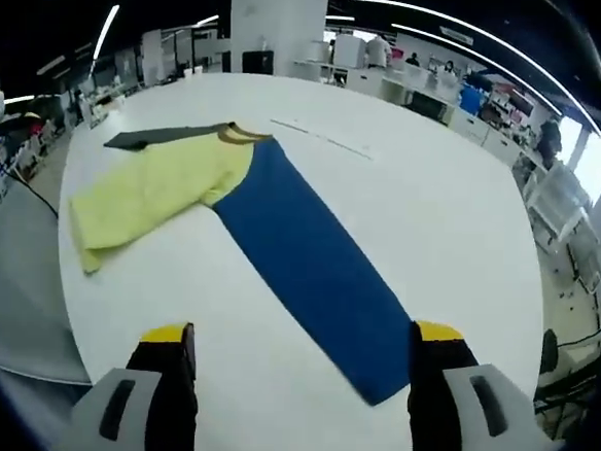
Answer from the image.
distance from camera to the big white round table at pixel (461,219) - 12.0 inches
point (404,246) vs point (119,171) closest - Point (404,246)
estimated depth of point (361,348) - 6.7 inches
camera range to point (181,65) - 166.5 inches
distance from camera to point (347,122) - 21.5 inches
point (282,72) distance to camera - 94.3 inches
